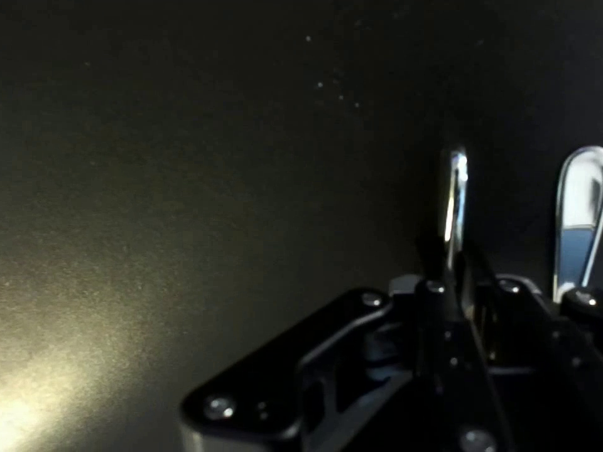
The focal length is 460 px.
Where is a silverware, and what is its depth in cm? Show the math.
Location: (588, 176)
Edge pixels: (556, 219), (601, 230)
Span in pixels = √((601 - 556)² + (230 - 219)²) = 46 px
Actual span ≈ 1.7 cm
Distance = focal length × actual span / span in pixels = 460 × 1.7 / 46 = 17.0 cm
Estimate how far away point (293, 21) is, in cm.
16.3
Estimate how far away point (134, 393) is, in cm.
22.4
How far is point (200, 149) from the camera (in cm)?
18.2
